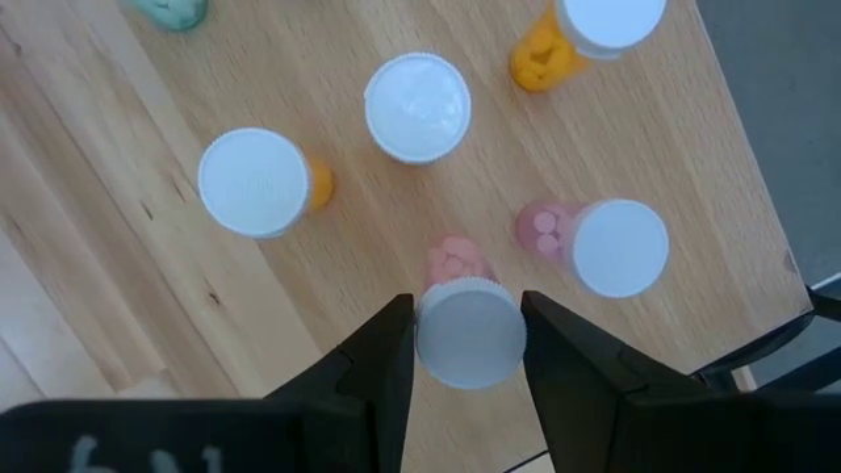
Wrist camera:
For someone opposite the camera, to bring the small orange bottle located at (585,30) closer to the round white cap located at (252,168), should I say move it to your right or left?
right
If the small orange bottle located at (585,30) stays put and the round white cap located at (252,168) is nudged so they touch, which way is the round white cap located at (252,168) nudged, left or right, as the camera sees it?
right
